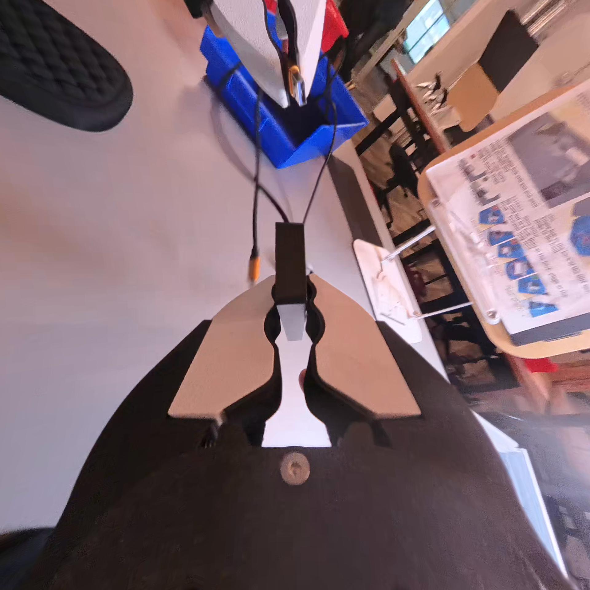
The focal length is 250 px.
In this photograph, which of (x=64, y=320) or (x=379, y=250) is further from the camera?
(x=379, y=250)

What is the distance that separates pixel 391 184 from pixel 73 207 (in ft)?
9.200

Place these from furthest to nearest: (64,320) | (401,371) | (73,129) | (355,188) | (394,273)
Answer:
(355,188)
(394,273)
(73,129)
(64,320)
(401,371)

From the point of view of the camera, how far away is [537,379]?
4.678ft

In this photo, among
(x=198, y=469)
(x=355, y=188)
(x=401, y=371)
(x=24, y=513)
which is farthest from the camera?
(x=355, y=188)

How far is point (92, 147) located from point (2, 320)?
0.174 meters

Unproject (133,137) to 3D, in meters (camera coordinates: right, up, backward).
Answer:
(-0.175, 0.170, -0.268)

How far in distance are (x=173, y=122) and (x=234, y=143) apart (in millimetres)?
90

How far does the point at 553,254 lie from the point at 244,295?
445 millimetres

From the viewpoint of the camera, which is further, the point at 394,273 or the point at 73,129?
the point at 394,273

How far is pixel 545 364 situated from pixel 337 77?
169.9cm

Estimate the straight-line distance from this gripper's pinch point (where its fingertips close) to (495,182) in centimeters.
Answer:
40.7

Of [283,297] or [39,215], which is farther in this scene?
[39,215]

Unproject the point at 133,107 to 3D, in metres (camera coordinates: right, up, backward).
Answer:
(-0.185, 0.215, -0.283)

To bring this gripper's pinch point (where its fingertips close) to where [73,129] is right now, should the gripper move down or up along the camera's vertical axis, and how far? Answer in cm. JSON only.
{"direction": "up", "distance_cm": 14.5}

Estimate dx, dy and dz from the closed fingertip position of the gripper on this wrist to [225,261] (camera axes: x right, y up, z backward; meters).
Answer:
(-0.080, 0.030, -0.140)

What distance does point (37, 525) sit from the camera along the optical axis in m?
0.135

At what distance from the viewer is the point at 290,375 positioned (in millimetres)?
283

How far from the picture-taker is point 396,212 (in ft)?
11.036

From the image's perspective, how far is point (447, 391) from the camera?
0.226ft

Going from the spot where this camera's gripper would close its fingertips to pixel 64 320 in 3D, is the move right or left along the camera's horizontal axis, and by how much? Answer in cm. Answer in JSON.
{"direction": "left", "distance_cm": 16.2}

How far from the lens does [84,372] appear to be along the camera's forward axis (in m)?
0.171

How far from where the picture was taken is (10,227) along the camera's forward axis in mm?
175

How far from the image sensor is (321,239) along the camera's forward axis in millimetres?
437

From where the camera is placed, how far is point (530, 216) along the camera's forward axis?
0.351 m

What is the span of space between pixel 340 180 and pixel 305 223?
247mm

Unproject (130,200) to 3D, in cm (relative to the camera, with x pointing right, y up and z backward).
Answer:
(-15.9, 9.1, -23.9)
